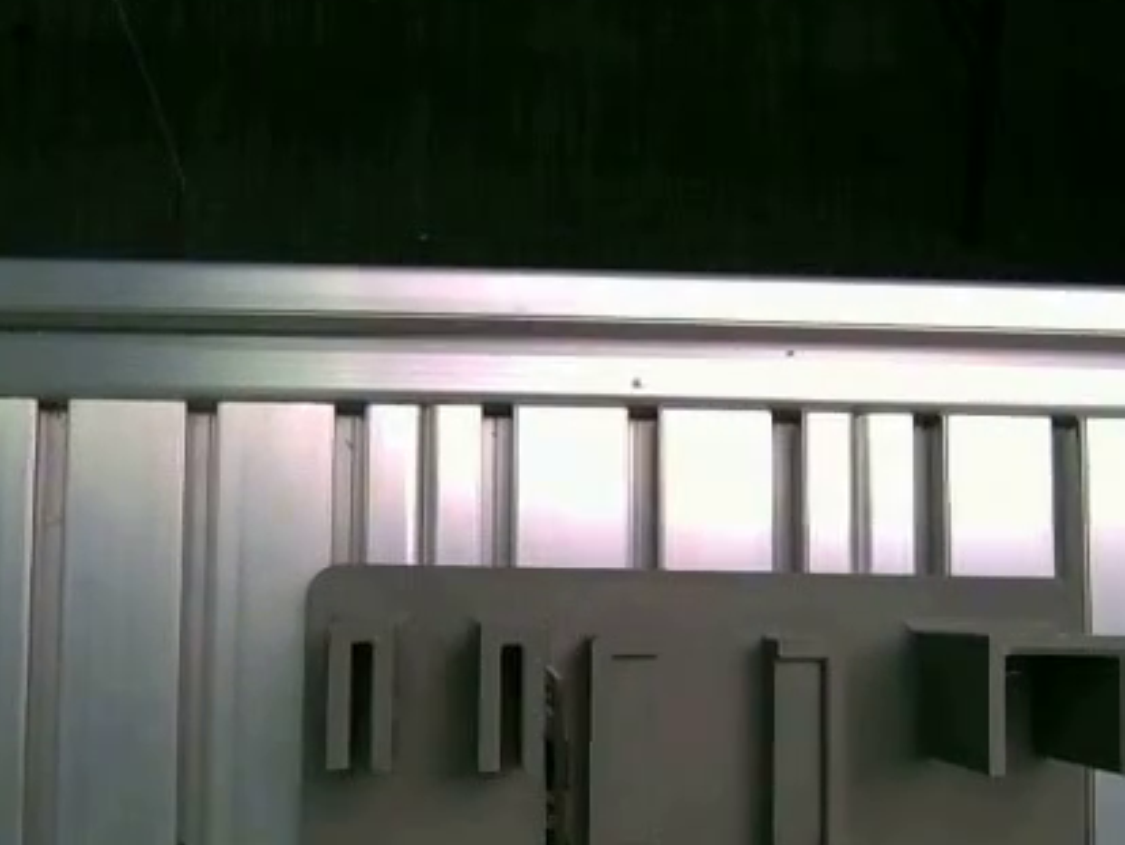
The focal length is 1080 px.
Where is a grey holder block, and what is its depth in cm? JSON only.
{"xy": [360, 648], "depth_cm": 26.2}
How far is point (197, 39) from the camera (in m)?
1.062
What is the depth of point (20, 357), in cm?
28.5
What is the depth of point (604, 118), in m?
1.075
